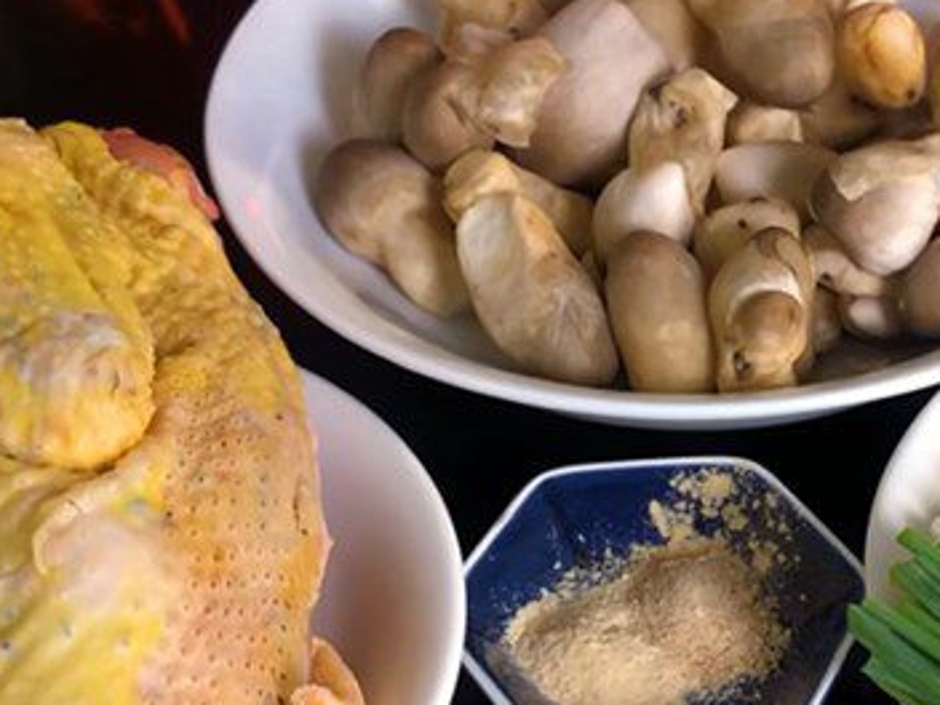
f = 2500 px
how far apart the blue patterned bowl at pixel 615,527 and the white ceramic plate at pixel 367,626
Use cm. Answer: 6.4 centimeters
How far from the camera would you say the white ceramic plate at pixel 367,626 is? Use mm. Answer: 504 millimeters
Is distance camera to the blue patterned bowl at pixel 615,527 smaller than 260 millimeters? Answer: no
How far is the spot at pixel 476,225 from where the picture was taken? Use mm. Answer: 552 millimeters
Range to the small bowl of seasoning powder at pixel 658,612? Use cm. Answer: 52.3 centimeters
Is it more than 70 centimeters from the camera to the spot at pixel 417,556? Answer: no
